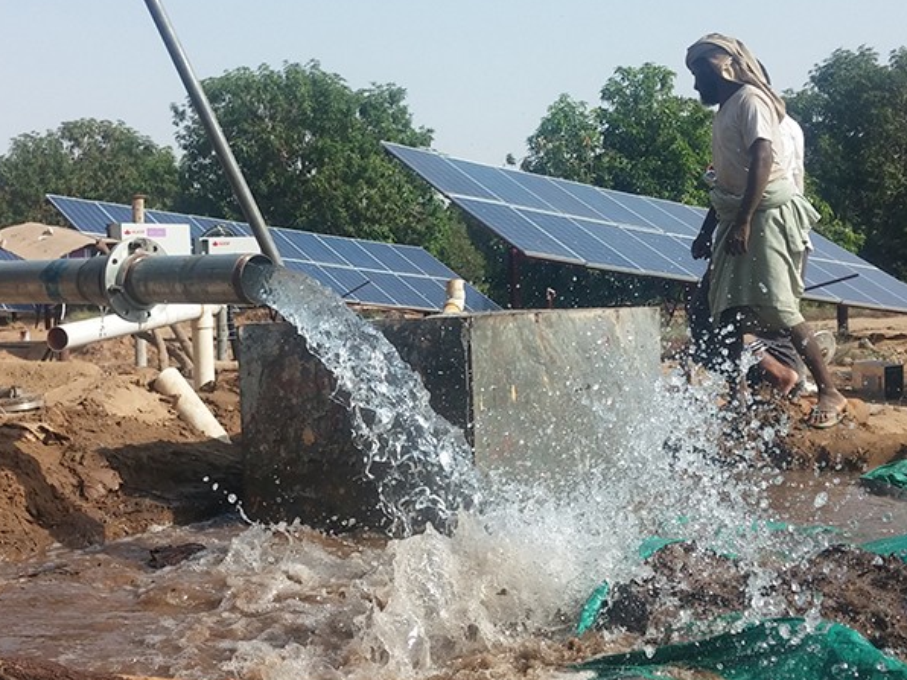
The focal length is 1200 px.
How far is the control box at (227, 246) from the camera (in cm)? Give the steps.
Edge pixels: (201, 245), (259, 244)
Real size ≈ 37.9 cm
Size in pixels = √((259 - 201)² + (245 - 244)²) = 58 px
Depth = focal length · real size / size in pixels = 1200 · 37.9 / 58 = 784.1 cm
